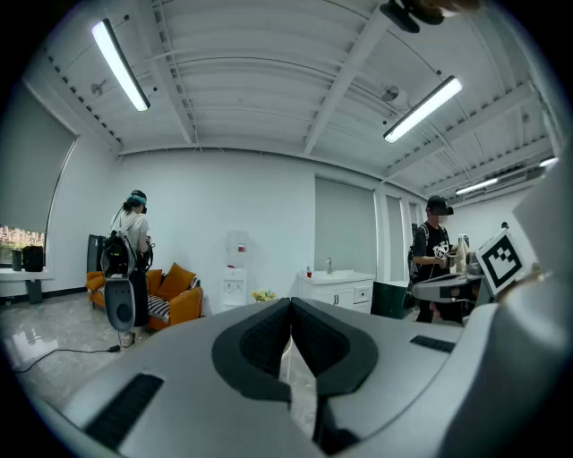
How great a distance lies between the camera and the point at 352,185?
2567 millimetres

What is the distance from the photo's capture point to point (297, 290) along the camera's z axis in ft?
6.151

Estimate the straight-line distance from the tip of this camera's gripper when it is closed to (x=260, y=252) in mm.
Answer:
1798

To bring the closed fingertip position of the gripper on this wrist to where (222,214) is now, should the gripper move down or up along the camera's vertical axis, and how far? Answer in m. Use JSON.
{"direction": "up", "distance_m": 0.276}

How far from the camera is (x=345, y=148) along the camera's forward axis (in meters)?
2.026

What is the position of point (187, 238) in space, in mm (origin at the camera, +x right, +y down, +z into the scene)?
(-1411, 120, 1641)

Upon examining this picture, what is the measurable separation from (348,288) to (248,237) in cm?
149.5

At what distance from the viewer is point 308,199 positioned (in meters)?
2.124

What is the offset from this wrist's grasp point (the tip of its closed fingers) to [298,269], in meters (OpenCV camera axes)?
(0.142, 0.529, 1.813)

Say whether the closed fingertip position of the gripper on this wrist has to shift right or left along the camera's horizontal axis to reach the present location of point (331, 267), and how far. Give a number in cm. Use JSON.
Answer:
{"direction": "right", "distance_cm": 66.6}

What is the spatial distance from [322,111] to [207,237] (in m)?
2.216

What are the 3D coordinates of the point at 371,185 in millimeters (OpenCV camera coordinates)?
(1786, -959, 2580)

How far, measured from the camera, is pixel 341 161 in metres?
2.190

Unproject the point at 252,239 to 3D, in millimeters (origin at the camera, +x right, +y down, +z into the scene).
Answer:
(-493, 132, 1849)

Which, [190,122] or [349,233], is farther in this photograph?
[349,233]

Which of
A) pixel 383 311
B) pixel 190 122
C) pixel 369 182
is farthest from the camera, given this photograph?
pixel 369 182

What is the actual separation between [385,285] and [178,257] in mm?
3007

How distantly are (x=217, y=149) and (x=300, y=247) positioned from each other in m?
2.116

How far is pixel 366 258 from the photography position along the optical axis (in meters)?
2.386

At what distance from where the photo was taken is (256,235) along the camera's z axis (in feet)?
6.120

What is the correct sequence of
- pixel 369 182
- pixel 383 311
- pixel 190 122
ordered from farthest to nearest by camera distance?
1. pixel 369 182
2. pixel 383 311
3. pixel 190 122

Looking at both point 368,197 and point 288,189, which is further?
point 368,197

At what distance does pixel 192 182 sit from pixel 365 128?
8.901 ft

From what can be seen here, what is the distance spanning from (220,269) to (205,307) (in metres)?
0.597

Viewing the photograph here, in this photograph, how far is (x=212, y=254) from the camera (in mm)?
1693

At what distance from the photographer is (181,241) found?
1.612m

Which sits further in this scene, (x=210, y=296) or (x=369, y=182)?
(x=369, y=182)
